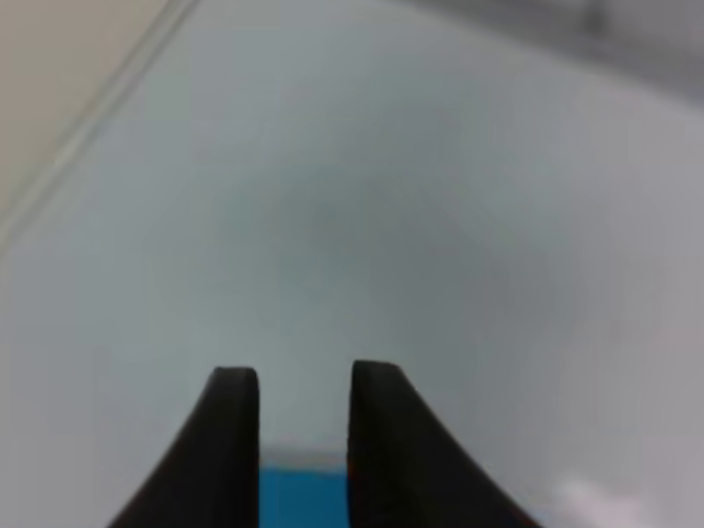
Input: Distance from the end of the fingers to the eraser @ (303, 520), please.
1. 27.1 cm
2. 12.9 cm
Output: 1
